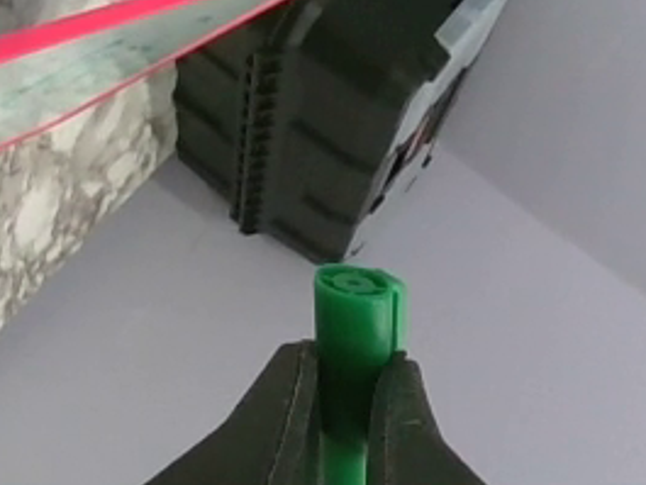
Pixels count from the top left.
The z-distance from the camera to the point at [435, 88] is 69.6 cm.
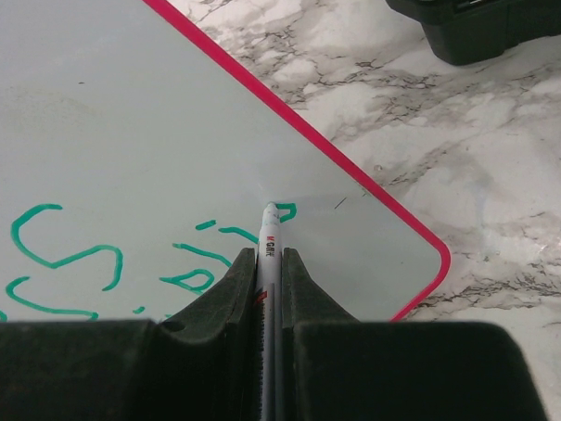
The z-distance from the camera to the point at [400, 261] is 21.3 cm.
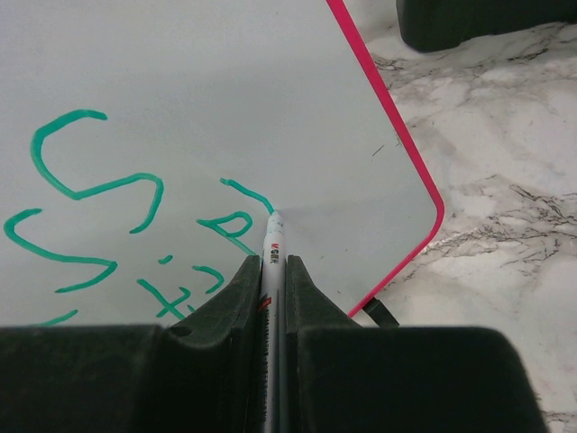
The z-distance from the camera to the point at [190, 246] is 17.1 cm.
